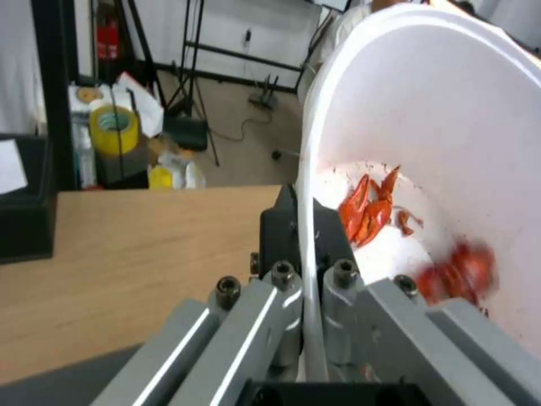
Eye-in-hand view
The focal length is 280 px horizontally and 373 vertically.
### Give the depth of the surface at x=298, y=228 relative to the camera. (in inches)
4.5

### Which is more close to camera, the surface at x=505, y=123 or the surface at x=191, y=220?
surface at x=505, y=123

### From where this photo was taken, how far away is the surface at x=13, y=188 (inches)?
14.6

### Can you measure the surface at x=191, y=220 to the surface at x=16, y=357 (inches)?
12.4

### The surface at x=376, y=85 — depth (inches)?
7.4

